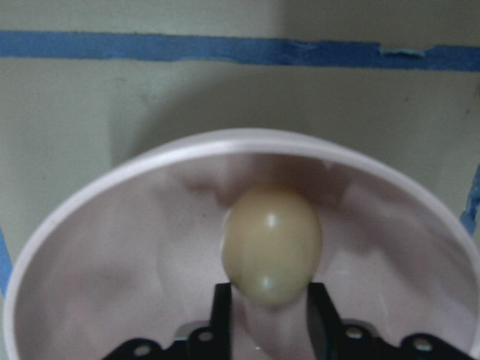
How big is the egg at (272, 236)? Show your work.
Real size ≈ 5.0 cm
Edges: (265, 303), (279, 186)
Apparent size = √((279 - 265)² + (303 - 186)²) = 118 px
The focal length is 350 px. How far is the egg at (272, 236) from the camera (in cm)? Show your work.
Depth = focal length × real size / apparent size = 350 × 5.0 / 118 = 14.8 cm
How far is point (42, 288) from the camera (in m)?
0.11
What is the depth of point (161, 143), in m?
0.15
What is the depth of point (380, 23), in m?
0.14
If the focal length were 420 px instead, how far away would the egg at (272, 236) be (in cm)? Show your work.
Depth = focal length × real size / apparent size = 420 × 5.0 / 118 = 17.8 cm
